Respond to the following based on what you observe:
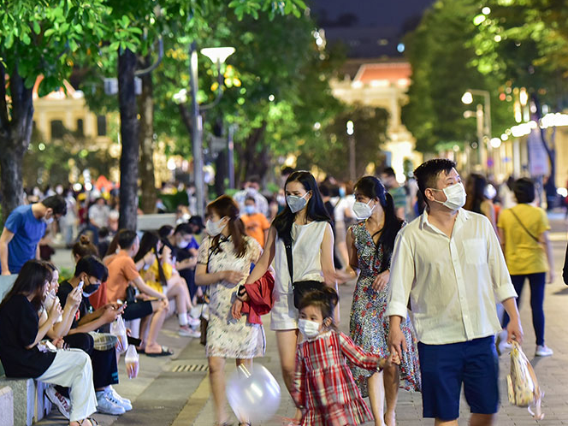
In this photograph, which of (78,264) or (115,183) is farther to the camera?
(115,183)

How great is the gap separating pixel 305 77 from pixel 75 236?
1587 centimetres

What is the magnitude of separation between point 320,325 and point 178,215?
16.9 m

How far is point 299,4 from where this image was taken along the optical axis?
13542 mm

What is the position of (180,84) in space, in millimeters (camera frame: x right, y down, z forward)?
(-3238, -4046, 38031)

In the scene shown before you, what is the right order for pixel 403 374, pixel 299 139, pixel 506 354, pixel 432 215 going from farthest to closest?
pixel 299 139 > pixel 506 354 > pixel 403 374 > pixel 432 215

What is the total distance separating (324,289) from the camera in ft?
22.7

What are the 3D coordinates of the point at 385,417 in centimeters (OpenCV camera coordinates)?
(68, 138, 817)

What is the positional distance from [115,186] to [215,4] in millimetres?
42632

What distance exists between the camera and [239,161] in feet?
187

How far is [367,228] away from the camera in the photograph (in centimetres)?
804

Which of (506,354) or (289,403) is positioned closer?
(289,403)

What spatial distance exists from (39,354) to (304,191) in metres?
2.61

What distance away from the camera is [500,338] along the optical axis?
12.5m

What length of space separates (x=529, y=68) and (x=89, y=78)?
28.5 meters

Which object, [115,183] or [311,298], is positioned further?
[115,183]

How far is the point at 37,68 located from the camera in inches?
526

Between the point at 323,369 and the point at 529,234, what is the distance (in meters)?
5.46

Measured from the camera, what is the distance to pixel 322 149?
6954 cm

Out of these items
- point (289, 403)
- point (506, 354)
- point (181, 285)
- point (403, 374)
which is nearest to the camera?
point (403, 374)

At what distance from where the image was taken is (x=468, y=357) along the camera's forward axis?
6070 millimetres

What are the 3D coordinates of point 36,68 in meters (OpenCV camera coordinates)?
(-2.72, -1.59, 13.34)

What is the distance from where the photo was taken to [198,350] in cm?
1446
